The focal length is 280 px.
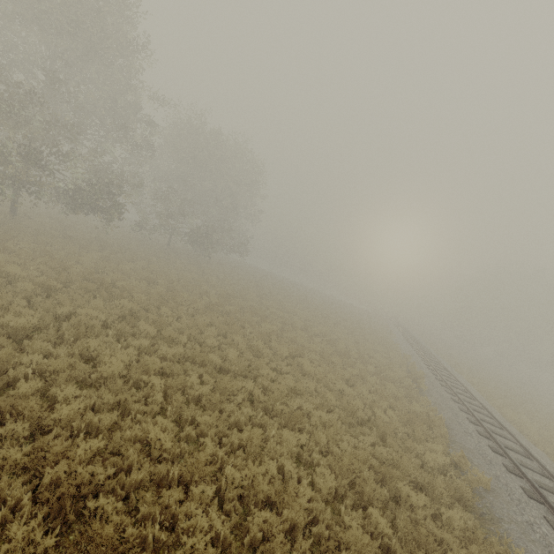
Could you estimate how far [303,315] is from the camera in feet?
79.4

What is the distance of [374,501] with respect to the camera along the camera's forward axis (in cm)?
669

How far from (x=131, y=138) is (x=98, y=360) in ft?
65.4

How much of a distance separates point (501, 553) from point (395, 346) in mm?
21080

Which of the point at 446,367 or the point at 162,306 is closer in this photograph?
the point at 162,306

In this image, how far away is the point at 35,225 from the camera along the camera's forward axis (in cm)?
2013

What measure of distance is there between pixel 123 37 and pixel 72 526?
23.6 meters

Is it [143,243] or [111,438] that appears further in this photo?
[143,243]

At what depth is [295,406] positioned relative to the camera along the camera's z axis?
939 centimetres

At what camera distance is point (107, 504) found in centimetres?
475

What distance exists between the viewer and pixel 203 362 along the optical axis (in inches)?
406

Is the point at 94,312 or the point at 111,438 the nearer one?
the point at 111,438

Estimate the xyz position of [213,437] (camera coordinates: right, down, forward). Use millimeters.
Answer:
(-1545, 3882, 6823)

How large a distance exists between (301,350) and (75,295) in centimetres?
1043

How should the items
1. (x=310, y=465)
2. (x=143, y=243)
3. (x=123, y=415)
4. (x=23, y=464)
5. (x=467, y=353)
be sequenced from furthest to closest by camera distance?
1. (x=467, y=353)
2. (x=143, y=243)
3. (x=310, y=465)
4. (x=123, y=415)
5. (x=23, y=464)

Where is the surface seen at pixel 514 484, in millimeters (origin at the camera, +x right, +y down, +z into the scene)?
(7720, 6748, 9267)

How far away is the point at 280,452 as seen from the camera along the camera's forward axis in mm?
7142

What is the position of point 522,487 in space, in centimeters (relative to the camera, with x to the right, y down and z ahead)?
(789, 676, 917)

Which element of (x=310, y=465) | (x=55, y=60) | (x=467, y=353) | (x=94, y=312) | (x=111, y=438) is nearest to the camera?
(x=111, y=438)

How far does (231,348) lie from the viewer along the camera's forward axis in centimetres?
1209
